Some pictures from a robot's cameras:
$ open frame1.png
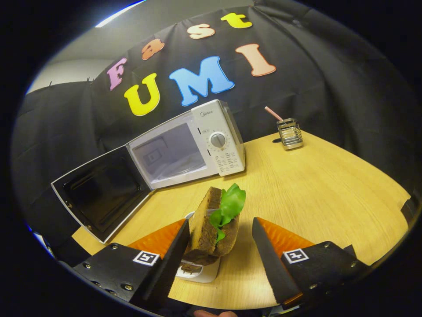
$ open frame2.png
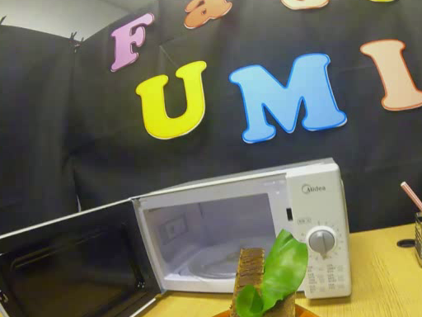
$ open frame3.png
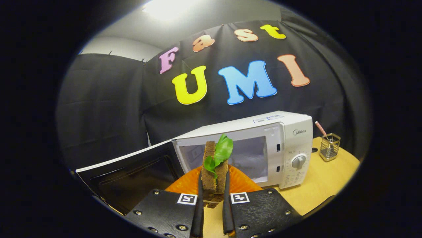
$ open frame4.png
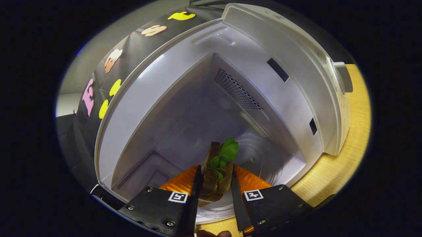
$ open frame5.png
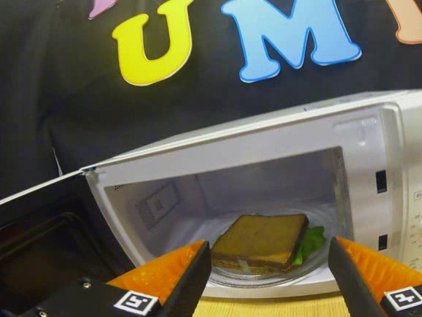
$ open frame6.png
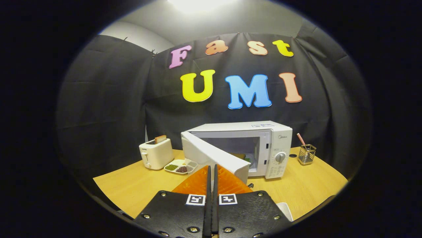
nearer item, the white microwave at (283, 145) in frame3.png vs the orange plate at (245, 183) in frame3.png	the orange plate
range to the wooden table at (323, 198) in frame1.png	0.189 m
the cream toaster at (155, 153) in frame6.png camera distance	0.481 m
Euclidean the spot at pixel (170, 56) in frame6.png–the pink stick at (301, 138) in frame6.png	1.414 m
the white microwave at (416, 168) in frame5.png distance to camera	0.123 m
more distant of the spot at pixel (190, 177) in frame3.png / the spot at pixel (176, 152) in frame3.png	the spot at pixel (176, 152) in frame3.png
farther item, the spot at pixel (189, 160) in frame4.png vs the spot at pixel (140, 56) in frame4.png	the spot at pixel (140, 56) in frame4.png
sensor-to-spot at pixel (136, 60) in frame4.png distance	0.389 m
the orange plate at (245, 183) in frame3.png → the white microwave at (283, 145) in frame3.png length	0.165 m
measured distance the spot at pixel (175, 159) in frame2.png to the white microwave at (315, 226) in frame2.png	0.690 m
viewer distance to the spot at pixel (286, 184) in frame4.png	0.107 m
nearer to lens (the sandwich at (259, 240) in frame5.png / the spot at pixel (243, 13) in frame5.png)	the sandwich at (259, 240) in frame5.png
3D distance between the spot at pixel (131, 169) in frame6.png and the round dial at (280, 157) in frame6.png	0.755 m
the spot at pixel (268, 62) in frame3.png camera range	0.548 m
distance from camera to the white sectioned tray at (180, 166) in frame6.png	0.530 m
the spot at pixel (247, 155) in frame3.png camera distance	0.461 m
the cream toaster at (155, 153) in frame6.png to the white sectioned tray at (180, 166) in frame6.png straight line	0.157 m
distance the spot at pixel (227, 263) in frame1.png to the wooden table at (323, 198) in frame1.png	0.200 m
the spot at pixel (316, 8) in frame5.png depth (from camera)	0.466 m
